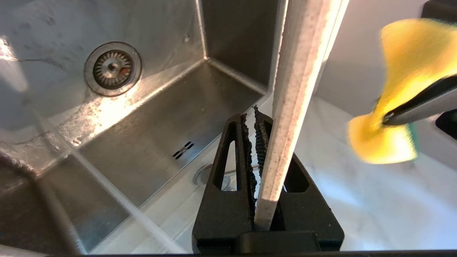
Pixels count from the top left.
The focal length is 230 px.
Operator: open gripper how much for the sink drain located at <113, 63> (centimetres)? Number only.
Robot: 11.6
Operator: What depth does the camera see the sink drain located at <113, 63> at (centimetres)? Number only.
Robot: 45.1
